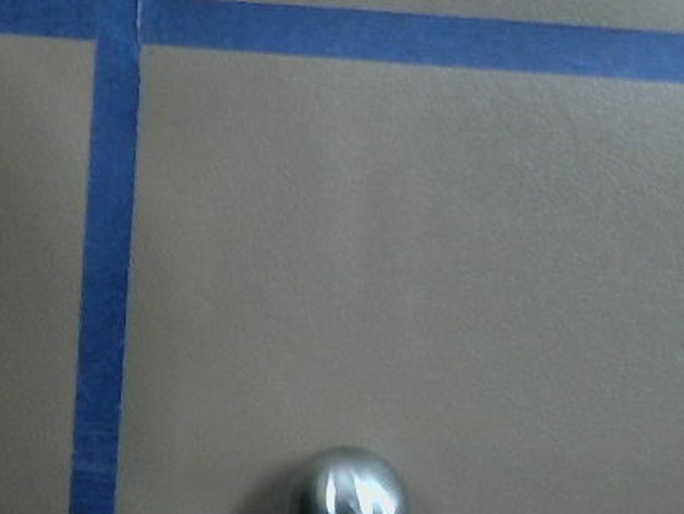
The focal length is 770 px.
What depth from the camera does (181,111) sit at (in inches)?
6.09

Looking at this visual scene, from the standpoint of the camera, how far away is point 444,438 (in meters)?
0.158

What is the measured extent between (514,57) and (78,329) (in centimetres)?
10.4

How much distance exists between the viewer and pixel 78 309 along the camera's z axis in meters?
0.157

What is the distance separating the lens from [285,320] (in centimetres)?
15.7

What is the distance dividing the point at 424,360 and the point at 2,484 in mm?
92

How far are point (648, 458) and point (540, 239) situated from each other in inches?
1.97

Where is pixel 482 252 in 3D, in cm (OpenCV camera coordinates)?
(2.8, -0.1, 15.6)

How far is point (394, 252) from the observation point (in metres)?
0.156

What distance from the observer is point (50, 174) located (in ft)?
0.510

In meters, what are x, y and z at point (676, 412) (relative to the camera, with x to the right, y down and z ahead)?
(0.068, 0.031, 0.157)

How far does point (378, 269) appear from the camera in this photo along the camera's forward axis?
0.512 ft

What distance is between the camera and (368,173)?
155 mm

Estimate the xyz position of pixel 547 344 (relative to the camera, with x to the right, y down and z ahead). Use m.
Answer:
(0.042, 0.018, 0.157)

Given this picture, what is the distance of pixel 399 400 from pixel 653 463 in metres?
0.053

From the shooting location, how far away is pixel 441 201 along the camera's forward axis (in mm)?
155
